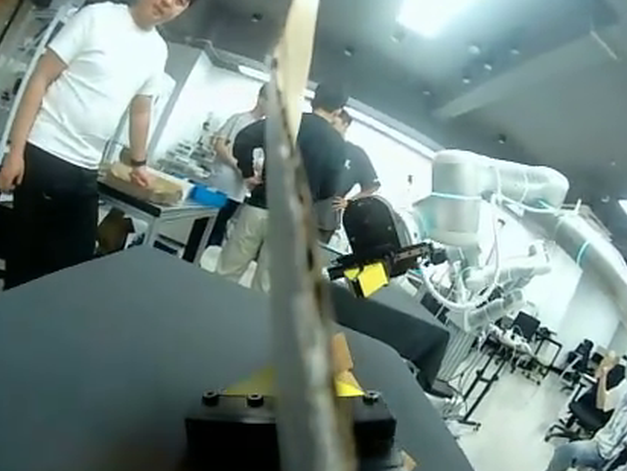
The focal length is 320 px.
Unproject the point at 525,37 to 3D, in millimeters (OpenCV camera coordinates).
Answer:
(1892, -1749, 1945)

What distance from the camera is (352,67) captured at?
13.473 ft

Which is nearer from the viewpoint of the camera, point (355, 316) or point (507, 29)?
point (355, 316)

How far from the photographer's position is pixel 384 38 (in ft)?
10.888

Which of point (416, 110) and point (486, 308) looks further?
point (416, 110)

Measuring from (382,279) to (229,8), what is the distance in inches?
191.86

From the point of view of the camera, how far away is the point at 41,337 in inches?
9.85

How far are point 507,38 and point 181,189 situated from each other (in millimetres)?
3118

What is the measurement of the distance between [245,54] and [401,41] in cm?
217.8

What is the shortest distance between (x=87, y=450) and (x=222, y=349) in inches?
10.81

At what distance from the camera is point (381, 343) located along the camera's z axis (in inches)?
29.79

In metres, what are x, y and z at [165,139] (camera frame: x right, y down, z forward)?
(-1.980, -1.326, 3.877)

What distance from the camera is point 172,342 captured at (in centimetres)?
39.4

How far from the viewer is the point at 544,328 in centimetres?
399.2

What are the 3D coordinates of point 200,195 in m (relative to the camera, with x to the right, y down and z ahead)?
(-0.689, -0.248, 1.868)

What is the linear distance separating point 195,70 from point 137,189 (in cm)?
351.1

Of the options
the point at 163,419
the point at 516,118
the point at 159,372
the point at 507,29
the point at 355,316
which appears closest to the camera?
the point at 163,419

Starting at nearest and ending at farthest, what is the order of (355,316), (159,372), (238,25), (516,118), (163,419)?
(163,419) < (159,372) < (355,316) < (516,118) < (238,25)

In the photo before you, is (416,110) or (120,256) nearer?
(120,256)

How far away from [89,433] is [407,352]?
1.274 meters

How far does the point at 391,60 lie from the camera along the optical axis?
3754 millimetres

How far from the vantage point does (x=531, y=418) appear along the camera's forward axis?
2.446m

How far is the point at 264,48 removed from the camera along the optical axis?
13.202 feet
